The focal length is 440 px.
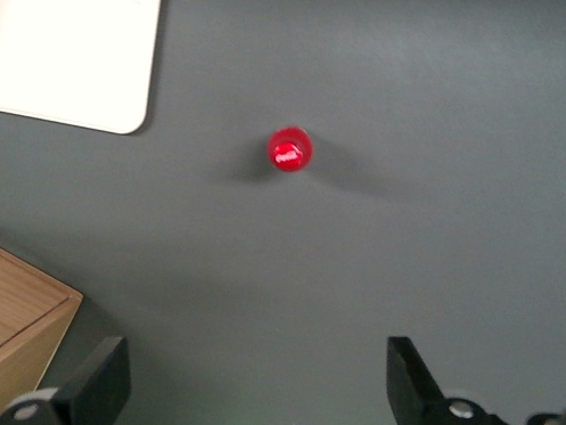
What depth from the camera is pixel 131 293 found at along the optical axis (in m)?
0.648

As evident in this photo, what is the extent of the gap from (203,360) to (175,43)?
45.7cm

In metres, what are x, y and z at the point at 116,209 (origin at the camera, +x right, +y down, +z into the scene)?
(-0.236, -0.005, 0.620)

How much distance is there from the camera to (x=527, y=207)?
607 mm

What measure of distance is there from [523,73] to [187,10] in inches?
17.68

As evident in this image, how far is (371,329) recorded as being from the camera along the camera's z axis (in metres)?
0.651

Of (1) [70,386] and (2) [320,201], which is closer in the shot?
(1) [70,386]

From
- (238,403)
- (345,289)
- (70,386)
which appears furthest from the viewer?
(238,403)

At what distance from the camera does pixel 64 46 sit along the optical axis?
0.571 metres

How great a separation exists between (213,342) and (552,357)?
1.649 feet

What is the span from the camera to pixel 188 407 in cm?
68.5

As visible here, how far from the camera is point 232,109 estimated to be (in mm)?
587

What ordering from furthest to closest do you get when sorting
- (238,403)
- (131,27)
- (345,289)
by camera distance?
(238,403)
(345,289)
(131,27)

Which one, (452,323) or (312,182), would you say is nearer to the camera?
(312,182)

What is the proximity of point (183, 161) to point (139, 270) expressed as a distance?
175 millimetres

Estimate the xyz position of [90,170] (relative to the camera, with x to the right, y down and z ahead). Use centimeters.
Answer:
(-26.9, -5.9, 60.9)

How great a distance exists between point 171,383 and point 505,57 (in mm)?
664

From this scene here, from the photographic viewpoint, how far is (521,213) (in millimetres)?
609

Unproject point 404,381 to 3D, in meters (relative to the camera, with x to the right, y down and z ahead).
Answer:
(0.032, 0.044, 0.116)

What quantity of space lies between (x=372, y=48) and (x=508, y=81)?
0.185 metres

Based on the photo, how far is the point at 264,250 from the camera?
629 millimetres

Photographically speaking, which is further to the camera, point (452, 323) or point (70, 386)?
point (452, 323)

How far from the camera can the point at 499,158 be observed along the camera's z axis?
593mm
